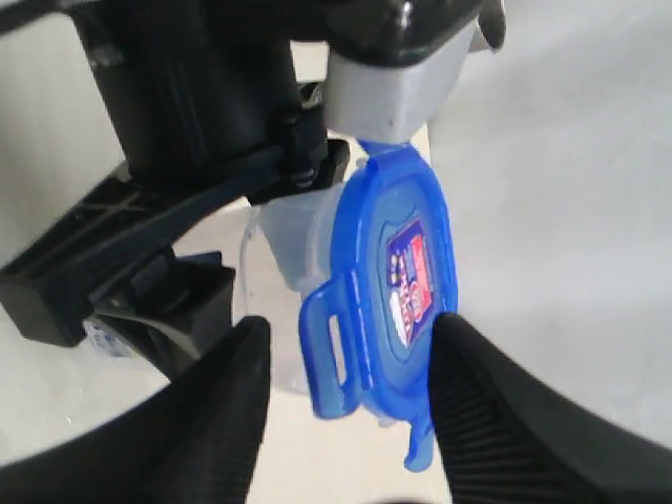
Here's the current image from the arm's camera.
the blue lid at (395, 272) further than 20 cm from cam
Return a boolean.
false
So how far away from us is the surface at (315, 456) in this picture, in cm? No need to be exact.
40 cm
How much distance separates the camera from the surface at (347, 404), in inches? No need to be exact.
6 in
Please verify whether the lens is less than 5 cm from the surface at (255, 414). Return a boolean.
false
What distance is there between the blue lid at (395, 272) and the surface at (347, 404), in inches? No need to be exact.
2 in
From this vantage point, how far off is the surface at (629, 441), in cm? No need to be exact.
7 cm
